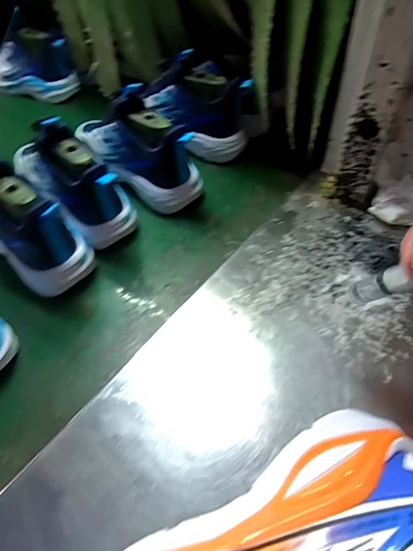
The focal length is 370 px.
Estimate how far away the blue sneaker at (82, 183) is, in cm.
45.7
